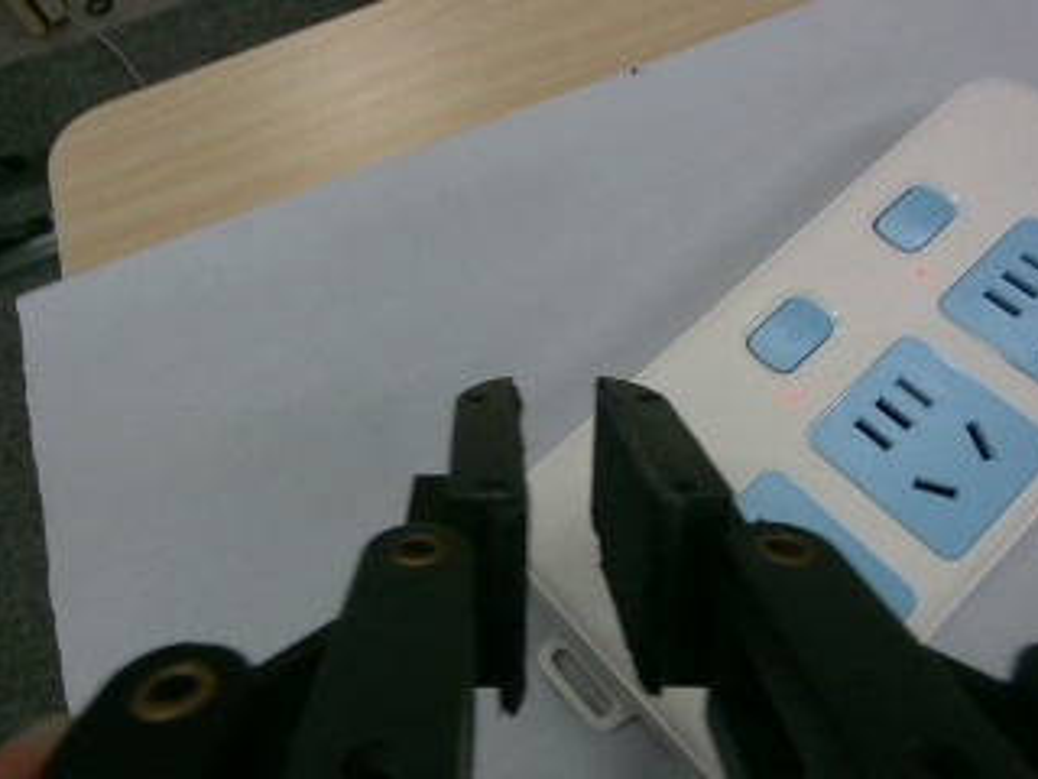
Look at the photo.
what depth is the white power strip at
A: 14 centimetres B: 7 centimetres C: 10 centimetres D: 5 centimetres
A
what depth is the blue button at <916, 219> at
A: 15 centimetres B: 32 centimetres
A
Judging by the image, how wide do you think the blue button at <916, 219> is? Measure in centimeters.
1 centimetre.
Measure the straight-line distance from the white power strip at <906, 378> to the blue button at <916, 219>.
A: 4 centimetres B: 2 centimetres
A
